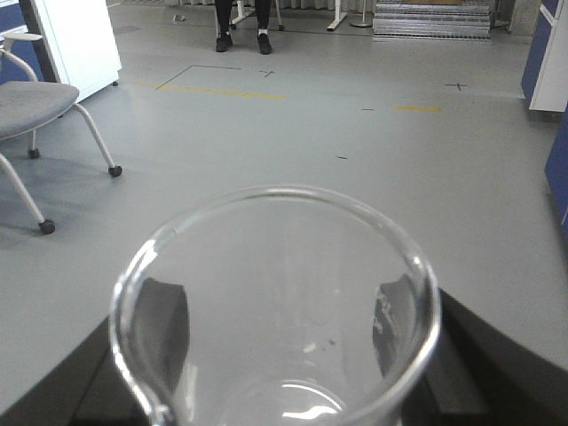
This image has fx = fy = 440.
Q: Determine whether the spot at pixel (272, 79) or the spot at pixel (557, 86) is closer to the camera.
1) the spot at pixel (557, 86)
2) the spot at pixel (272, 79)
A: 1
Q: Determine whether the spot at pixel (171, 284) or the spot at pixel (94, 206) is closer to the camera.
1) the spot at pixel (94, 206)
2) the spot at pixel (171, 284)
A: 2
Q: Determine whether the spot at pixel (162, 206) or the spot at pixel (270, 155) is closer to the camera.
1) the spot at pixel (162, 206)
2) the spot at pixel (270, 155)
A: 1
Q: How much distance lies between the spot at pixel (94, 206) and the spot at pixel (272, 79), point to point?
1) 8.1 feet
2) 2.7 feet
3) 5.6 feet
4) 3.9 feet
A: 3
